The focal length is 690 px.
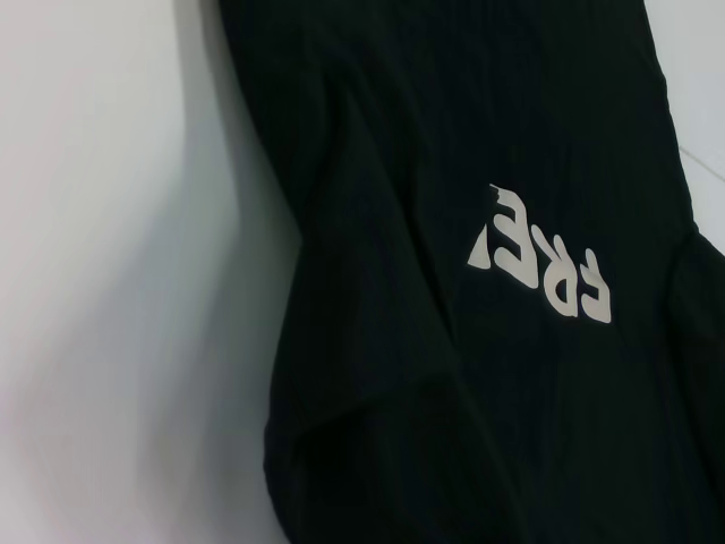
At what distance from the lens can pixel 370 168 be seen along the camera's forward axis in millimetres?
253

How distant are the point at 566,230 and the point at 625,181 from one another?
4.39 inches

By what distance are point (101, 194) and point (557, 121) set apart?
30.3 centimetres

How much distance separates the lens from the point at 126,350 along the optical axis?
191mm

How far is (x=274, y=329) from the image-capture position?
0.229 meters

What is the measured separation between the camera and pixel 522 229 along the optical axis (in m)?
0.339

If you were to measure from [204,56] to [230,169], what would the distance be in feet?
0.144

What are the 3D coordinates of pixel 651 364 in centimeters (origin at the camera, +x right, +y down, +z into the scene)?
(17.2, 5.1, 40.4)

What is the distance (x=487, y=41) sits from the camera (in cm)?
39.0

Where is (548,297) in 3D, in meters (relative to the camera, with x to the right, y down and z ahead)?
(0.093, 0.010, 0.332)

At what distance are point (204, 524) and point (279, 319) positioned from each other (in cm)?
6.9

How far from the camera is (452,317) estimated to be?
0.276 m

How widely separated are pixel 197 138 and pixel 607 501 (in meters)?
0.244

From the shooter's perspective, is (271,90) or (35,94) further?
(271,90)

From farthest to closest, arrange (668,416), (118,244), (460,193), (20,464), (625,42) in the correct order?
(625,42) → (668,416) → (460,193) → (118,244) → (20,464)

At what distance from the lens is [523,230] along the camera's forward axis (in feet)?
1.115

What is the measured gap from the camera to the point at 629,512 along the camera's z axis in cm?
33.4

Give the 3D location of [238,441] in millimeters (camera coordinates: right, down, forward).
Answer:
(-35, 49, 206)

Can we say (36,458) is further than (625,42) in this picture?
No

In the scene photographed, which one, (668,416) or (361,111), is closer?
(361,111)

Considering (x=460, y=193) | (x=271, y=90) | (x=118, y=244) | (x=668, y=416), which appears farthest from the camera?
(x=668, y=416)

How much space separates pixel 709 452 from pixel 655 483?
0.227 feet

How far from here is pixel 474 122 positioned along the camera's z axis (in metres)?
0.346
